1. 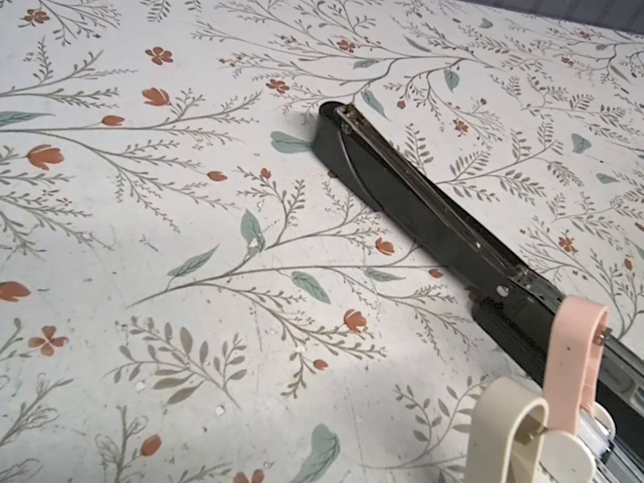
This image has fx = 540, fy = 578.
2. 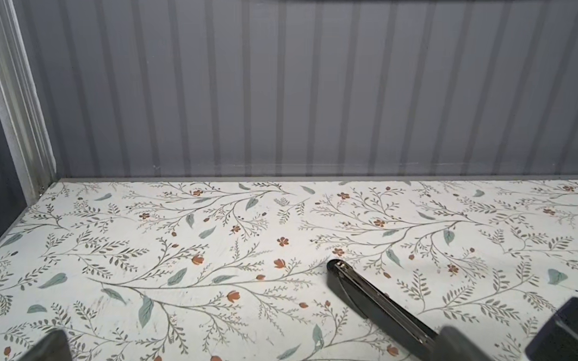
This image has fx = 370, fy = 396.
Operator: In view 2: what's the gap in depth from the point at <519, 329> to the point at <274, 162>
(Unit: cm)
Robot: around 25.0 cm
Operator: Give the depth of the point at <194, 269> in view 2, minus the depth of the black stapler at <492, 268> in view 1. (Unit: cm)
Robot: 19.4 cm
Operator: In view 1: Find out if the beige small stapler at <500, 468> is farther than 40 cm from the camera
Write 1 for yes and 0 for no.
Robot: 0
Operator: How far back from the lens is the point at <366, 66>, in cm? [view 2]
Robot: around 60.1 cm
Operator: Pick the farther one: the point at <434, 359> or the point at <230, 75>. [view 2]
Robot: the point at <230, 75>
